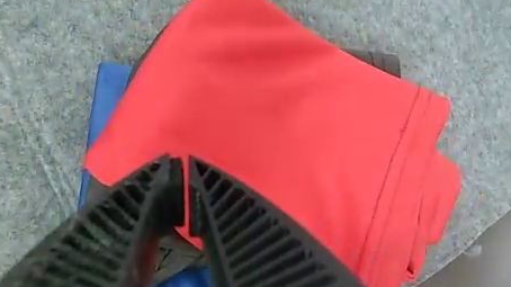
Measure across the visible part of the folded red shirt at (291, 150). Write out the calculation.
True size ≈ 18.5 cm
Opposite edges: (142, 63), (440, 237)
Size in pixels = √((440 - 142)² + (237 - 63)²) = 345 px
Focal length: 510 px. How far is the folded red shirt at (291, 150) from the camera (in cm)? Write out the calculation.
Distance = focal length · true size / size in pixels = 510 · 18.5 / 345 = 27.3 cm
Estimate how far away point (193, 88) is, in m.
0.253
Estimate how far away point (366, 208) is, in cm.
26.5
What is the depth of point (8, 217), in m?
0.288
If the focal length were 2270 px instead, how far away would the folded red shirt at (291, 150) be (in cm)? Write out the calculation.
Distance = focal length · true size / size in pixels = 2270 · 18.5 / 345 = 121.7 cm
